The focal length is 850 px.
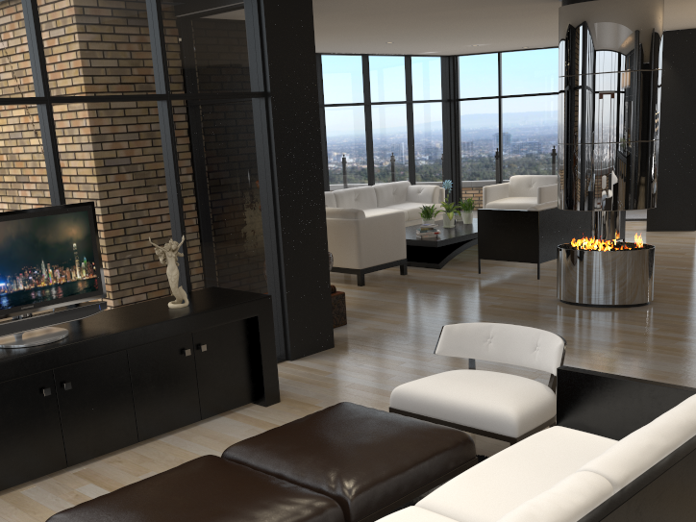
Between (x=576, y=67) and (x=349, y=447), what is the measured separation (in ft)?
17.1

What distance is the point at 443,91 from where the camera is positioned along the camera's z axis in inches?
566

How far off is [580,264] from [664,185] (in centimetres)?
508

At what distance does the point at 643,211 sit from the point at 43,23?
10.7m

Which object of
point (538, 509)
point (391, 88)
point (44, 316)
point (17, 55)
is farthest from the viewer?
point (391, 88)

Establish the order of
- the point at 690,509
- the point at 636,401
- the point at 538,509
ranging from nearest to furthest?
the point at 538,509 < the point at 690,509 < the point at 636,401

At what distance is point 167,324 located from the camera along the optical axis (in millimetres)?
4977

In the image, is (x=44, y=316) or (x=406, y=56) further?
(x=406, y=56)

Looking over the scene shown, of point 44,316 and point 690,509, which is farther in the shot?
point 44,316

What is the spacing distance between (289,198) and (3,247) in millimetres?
2459

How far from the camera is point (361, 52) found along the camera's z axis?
1257 cm

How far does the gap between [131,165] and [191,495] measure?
3047 millimetres

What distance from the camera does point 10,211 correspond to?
4574 millimetres

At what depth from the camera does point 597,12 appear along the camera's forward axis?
7483 millimetres

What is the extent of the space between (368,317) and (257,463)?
4512 mm

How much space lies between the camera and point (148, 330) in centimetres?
488

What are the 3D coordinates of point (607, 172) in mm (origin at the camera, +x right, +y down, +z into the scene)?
(2295, -774, 7641)

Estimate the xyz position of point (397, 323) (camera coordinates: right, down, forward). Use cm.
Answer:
(45, 57, 772)

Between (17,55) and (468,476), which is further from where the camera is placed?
(17,55)

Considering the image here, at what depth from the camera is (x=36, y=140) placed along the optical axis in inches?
204

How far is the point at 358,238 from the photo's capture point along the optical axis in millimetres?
9480

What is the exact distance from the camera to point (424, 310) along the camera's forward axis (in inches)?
321

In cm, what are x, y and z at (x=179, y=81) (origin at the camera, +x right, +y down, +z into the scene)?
(-114, -120, 588)
